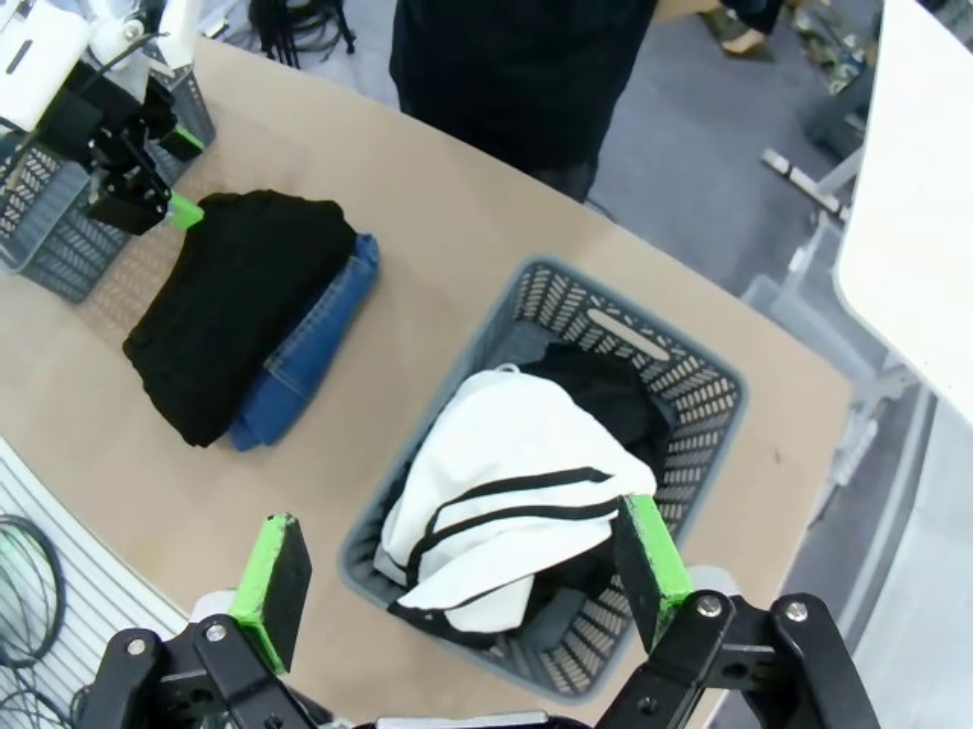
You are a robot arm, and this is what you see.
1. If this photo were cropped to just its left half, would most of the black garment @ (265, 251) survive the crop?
yes
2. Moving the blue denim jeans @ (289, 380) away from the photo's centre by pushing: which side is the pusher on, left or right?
right
